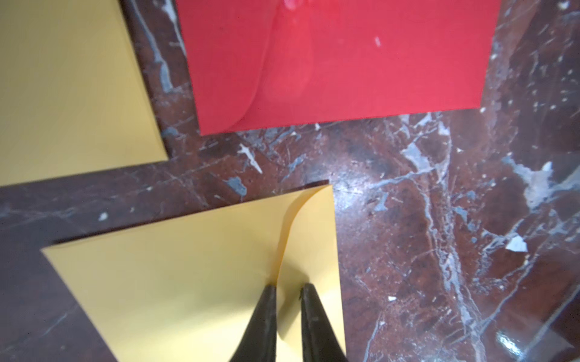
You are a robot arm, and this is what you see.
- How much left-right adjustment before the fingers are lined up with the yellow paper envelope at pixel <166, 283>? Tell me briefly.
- Measured left/right from the fingertips, the yellow paper envelope at pixel <166, 283> sits 51 mm left.
